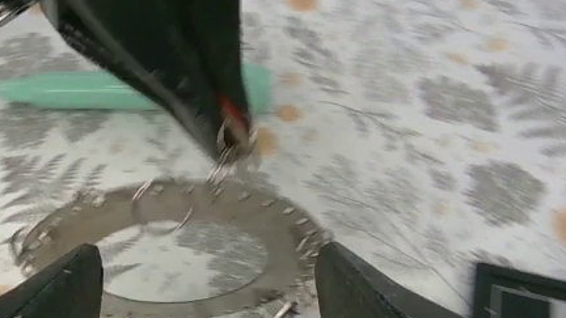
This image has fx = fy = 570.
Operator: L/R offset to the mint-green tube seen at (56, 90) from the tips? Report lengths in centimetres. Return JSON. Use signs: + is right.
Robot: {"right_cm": -13.0}
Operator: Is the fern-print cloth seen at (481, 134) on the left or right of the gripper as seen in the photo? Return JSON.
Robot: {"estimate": "right"}
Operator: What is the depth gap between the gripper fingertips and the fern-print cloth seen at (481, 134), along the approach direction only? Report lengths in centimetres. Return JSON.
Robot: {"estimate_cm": 24.8}
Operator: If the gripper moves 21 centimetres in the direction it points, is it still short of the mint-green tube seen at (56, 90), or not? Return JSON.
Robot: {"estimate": true}
